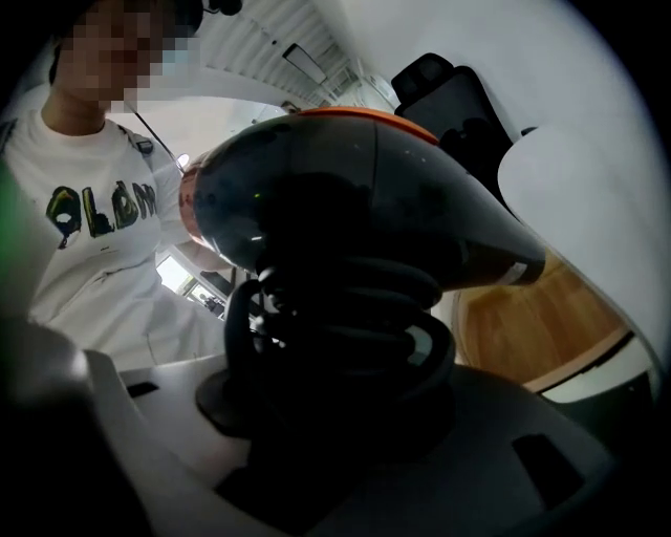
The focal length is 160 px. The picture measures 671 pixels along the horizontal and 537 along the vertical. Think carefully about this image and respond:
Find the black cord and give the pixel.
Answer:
(345, 305)

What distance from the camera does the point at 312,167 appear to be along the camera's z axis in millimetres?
72
